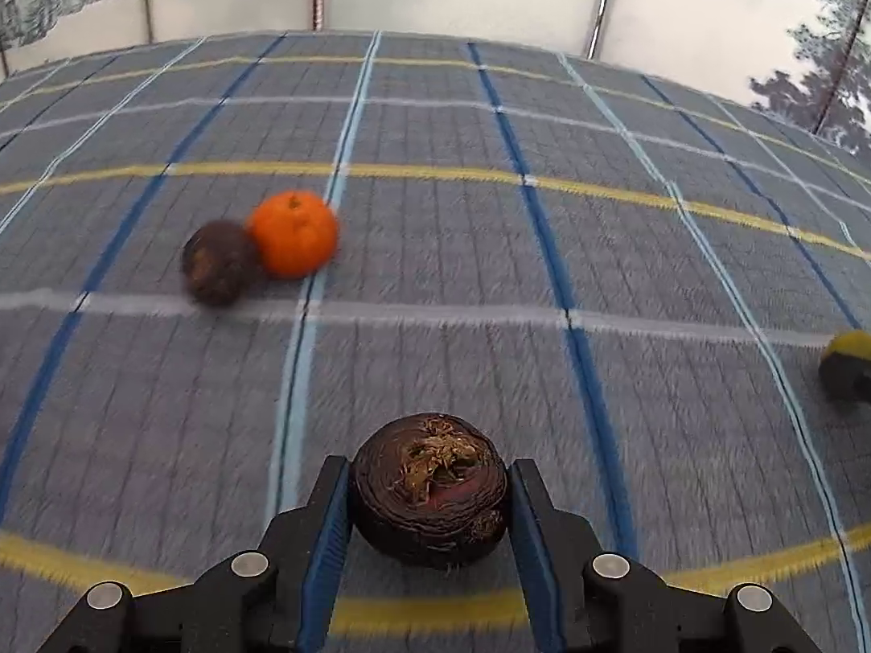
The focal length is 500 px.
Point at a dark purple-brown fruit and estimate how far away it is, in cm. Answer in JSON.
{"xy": [427, 492], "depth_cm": 9.8}
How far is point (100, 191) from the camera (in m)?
0.228
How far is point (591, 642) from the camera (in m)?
0.060
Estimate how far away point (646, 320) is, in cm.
19.8
